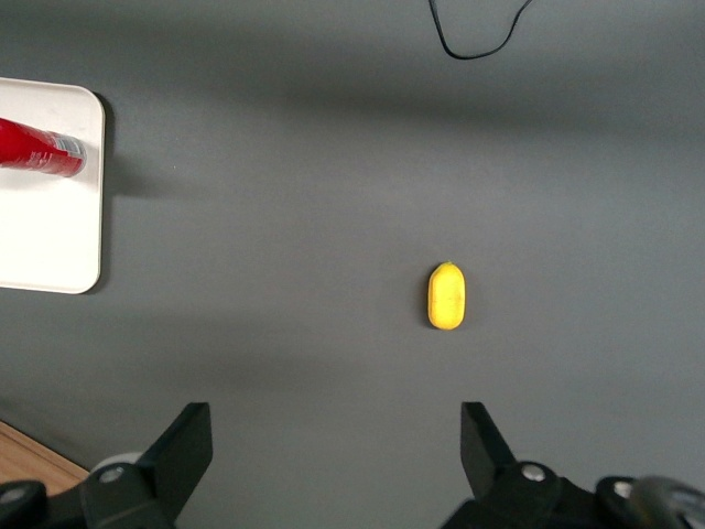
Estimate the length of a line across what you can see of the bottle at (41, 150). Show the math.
Physical size ≈ 4.5 cm
Endpoints: (38, 170), (44, 131)
Size in pixels = √((44 − 38)² + (170 − 131)²) = 39 px
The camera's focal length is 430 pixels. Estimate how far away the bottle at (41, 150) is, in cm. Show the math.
Depth = focal length × physical size ÷ size in pixels = 430 × 4.5 ÷ 39 = 49.6 cm
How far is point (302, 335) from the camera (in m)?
0.581
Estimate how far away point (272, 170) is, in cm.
55.5
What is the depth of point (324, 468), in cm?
60.4
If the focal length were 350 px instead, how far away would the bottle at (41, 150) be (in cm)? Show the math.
Depth = focal length × physical size ÷ size in pixels = 350 × 4.5 ÷ 39 = 40.4 cm
